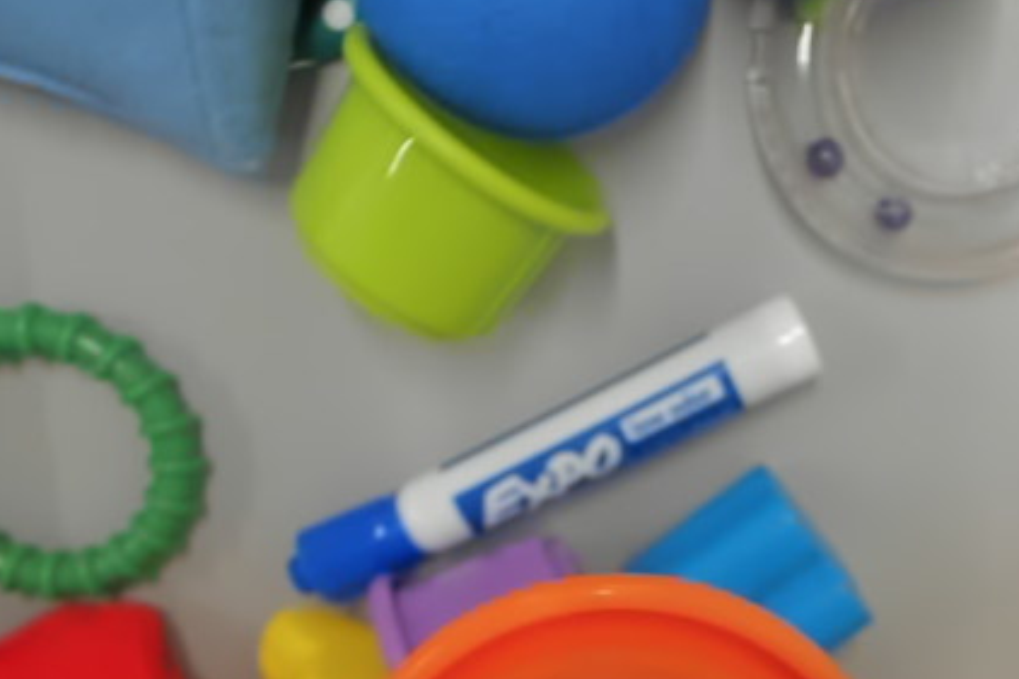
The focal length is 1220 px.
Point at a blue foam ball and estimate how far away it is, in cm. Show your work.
Location: (539, 20)
Edge pixels: (368, 25), (701, 25)
Apparent span = 701 - 368 = 333 px
Actual span ≈ 5.6 cm
Depth = focal length × actual span / apparent span = 1220 × 5.6 / 333 = 20.5 cm
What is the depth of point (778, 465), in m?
0.274
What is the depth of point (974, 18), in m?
0.247
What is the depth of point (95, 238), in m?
0.253
